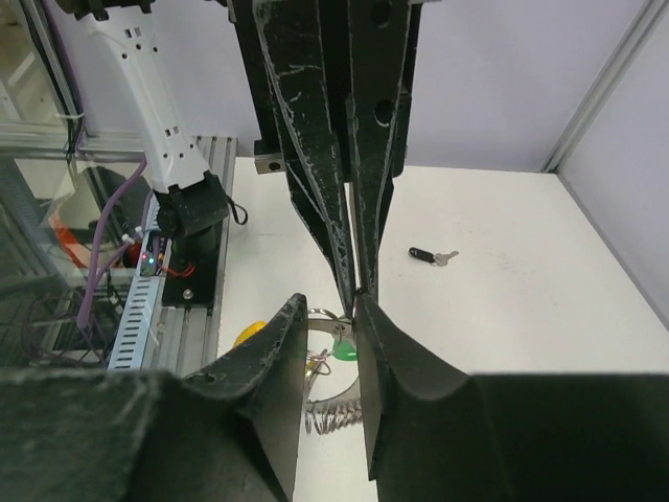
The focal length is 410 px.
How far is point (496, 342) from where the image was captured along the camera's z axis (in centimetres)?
59.2

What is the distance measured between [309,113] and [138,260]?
544 millimetres

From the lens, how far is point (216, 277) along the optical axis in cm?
59.4

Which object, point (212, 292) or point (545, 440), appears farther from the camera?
point (212, 292)

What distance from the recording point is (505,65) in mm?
771

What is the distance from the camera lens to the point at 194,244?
1.883 feet

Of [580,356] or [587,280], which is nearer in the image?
[580,356]

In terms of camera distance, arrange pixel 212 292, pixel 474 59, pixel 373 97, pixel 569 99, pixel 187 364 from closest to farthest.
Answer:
1. pixel 373 97
2. pixel 187 364
3. pixel 212 292
4. pixel 474 59
5. pixel 569 99

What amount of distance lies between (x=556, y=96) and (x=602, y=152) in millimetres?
147

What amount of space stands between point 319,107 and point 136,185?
704mm

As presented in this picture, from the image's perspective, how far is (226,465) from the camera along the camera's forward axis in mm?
55

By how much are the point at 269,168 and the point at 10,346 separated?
1.12 m

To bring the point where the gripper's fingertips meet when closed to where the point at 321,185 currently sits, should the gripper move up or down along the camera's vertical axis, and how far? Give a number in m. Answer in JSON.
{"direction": "up", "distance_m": 0.044}

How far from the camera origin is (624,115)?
30.42 inches

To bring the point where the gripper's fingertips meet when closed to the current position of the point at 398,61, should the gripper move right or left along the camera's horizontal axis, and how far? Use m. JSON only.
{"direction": "right", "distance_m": 0.023}

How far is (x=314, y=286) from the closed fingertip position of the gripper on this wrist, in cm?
46.7

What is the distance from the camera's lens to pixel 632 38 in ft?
2.43

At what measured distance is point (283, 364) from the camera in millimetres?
90

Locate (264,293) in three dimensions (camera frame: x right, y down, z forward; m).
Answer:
(-0.104, 0.057, 0.594)

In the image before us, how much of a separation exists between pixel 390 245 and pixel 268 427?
0.64 meters

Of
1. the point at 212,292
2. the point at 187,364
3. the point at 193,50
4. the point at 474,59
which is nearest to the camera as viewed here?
the point at 187,364

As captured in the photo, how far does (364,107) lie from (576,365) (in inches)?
23.37

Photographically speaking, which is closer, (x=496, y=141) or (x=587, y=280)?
(x=587, y=280)

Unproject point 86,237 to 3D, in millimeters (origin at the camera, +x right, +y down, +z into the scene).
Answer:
(-618, -39, 997)

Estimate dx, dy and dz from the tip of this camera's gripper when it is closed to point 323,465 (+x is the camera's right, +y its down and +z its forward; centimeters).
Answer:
(-1.3, 21.9, 30.2)

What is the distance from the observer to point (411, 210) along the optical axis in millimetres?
760

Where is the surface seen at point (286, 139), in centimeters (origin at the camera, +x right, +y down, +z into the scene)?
(-2.1, -4.9, 17.5)
